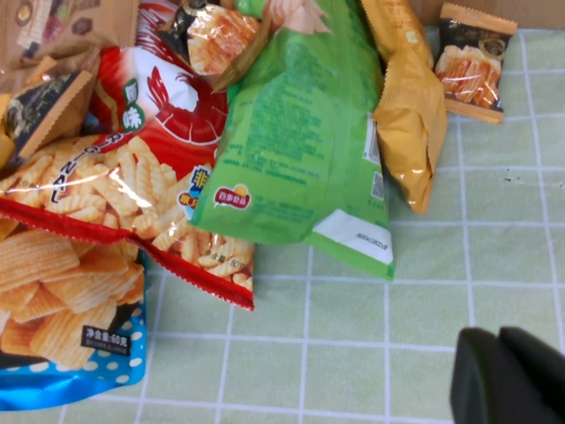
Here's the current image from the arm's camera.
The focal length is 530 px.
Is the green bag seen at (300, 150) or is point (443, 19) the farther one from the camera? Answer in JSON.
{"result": "point (443, 19)"}
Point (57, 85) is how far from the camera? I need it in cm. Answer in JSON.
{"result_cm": 35.4}
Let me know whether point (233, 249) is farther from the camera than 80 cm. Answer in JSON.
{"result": false}
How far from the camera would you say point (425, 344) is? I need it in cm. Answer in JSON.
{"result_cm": 32.7}
